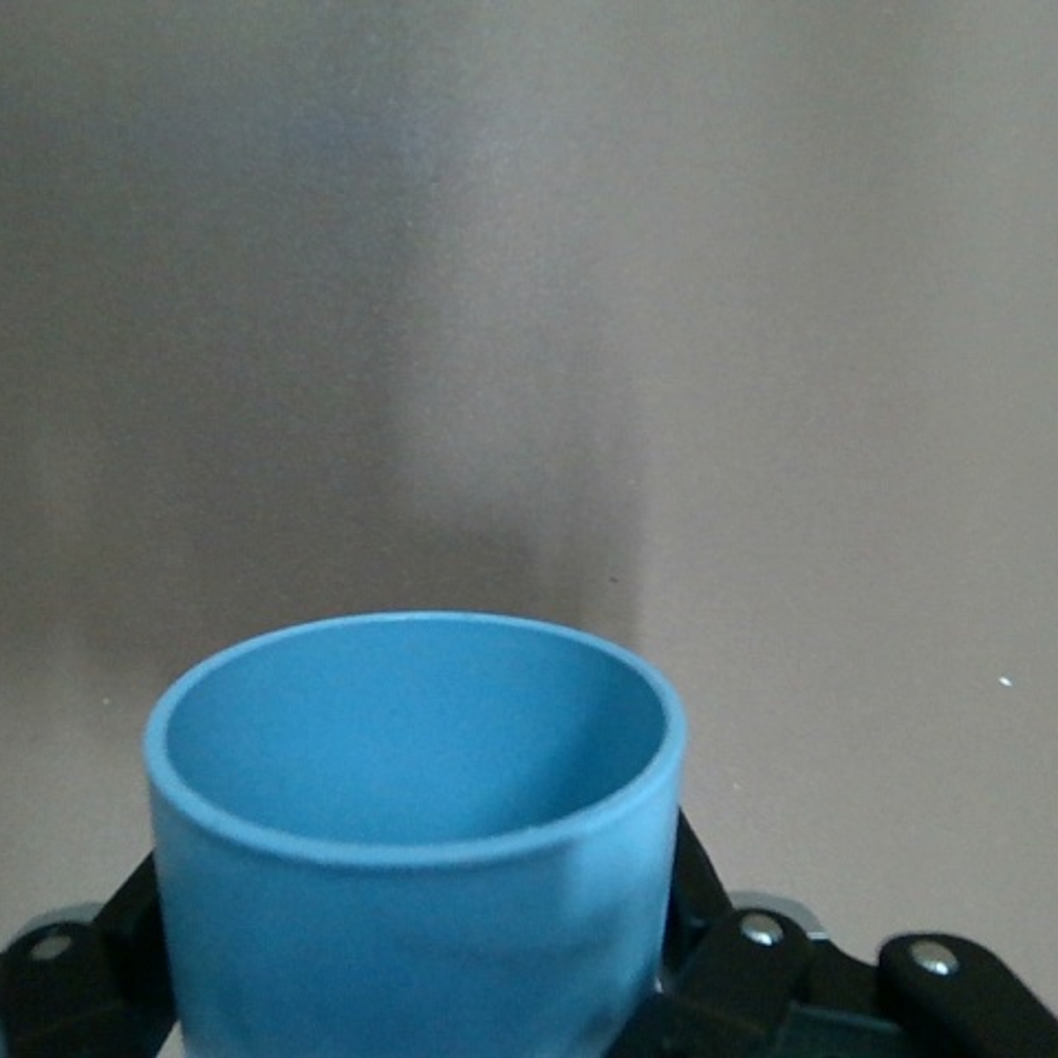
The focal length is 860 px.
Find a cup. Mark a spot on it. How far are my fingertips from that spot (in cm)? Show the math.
Where the fingertips would meet: pixel (434, 843), depth: about 16.4 cm
Cup: pixel (413, 810), depth: about 15.6 cm
Forward = object depth - fingertip depth = 15.6 - 16.4 = -0.8 cm
Right of the fingertips: about -0.3 cm
Down from the fingertips: about -0.9 cm
Straight-line distance = sqrt(forward^2 + right^2 + down^2) = sqrt((-0.8)^2 + (-0.3)^2 + (-0.9)^2) = 1.2 cm
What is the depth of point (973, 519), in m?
0.202
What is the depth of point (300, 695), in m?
0.146
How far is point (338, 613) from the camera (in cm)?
17.8
